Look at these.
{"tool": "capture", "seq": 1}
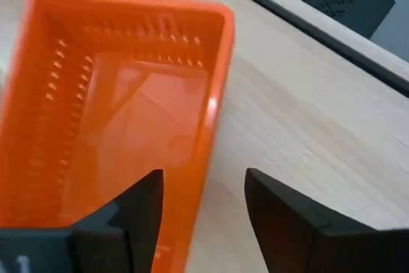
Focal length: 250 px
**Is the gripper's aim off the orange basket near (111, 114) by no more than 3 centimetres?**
No

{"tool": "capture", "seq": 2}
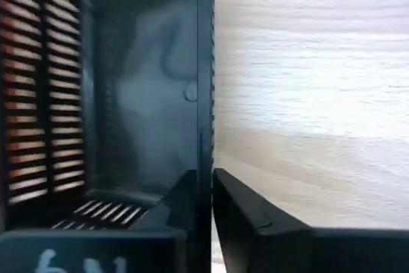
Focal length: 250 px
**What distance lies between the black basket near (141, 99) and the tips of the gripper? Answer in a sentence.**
The fingertips are 7.5 centimetres from the black basket near (141, 99).

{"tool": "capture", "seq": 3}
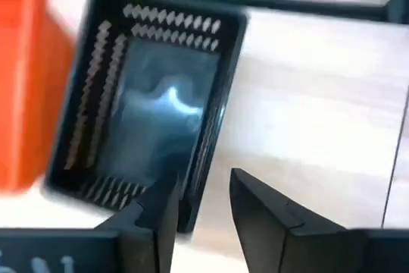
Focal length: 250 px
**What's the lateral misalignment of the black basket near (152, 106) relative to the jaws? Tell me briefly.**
About 3.5 centimetres left, I think.

